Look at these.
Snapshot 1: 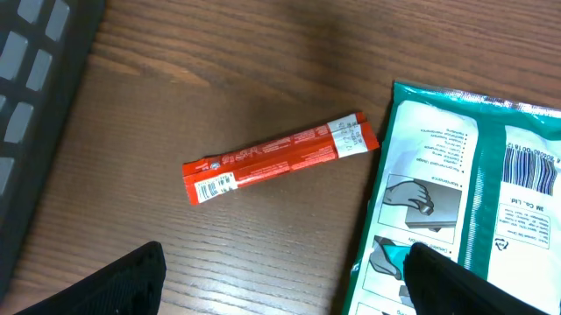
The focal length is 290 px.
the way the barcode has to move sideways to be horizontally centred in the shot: left.
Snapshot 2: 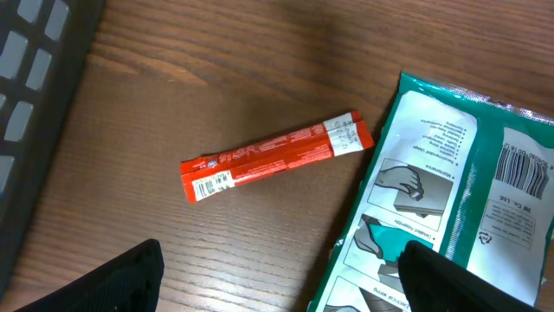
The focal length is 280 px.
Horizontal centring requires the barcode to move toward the left.
